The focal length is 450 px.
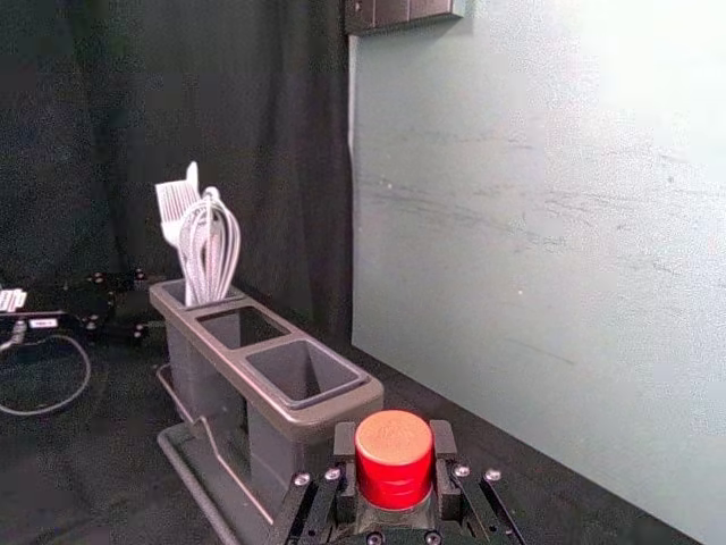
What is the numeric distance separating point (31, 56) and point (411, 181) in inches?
26.07

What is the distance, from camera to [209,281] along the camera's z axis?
35.5 cm

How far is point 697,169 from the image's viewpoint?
54.3 cm

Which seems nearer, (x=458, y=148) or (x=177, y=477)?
(x=177, y=477)

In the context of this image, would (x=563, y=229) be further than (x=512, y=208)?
No

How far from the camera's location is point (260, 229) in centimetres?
99.6

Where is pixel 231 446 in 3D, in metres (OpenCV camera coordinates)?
(-0.122, 0.162, 0.416)

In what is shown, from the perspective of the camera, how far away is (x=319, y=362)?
282mm

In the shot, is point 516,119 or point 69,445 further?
point 516,119

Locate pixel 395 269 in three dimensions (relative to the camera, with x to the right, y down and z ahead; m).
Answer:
(0.071, -0.009, 0.964)

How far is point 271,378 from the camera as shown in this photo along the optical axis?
0.280 meters

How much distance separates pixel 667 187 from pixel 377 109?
1.807 feet

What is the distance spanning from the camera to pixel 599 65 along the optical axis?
0.598m

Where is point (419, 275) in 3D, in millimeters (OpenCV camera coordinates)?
(116, 3, 916)

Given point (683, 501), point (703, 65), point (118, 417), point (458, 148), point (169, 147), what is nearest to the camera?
point (118, 417)

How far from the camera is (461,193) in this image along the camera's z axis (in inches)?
31.64

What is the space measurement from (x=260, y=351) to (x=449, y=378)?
69.6cm

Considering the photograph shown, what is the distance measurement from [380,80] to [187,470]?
78.3 centimetres

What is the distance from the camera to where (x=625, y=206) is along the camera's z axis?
2.000 feet

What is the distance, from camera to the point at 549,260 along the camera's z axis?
2.312 feet

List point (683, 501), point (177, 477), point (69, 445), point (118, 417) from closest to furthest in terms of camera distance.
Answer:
point (177, 477) → point (69, 445) → point (118, 417) → point (683, 501)

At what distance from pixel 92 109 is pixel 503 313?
795 mm

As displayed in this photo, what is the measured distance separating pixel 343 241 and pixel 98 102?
53.5 centimetres
